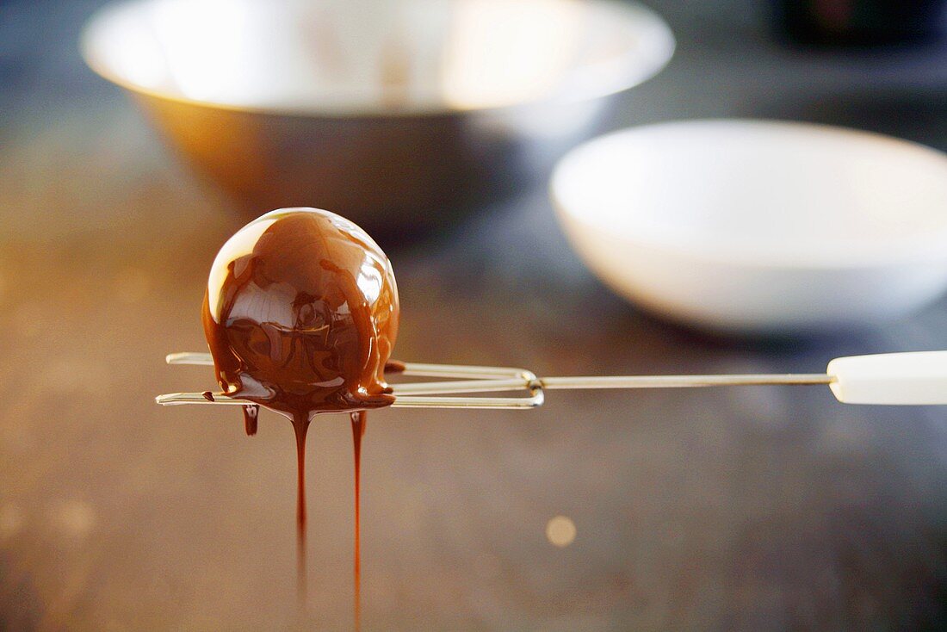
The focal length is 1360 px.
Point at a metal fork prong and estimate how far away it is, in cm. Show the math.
Location: (396, 404)
Edges: (154, 398), (541, 401)
Span in the image = √((541 - 154)² + (401 - 398)²) = 387 px
Physical span ≈ 5.3 cm
Distance from the camera = focal length × physical span / span in the image = 1360 × 5.3 / 387 = 18.6 cm
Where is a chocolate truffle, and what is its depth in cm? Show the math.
Location: (301, 314)
Edges: (271, 213), (331, 409)
Span in the image = √((331 - 271)² + (409 - 213)²) = 205 px
Physical span ≈ 3.0 cm
Distance from the camera = focal length × physical span / span in the image = 1360 × 3.0 / 205 = 19.9 cm
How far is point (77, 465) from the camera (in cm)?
25.4
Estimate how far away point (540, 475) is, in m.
0.255
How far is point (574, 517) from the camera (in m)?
0.245
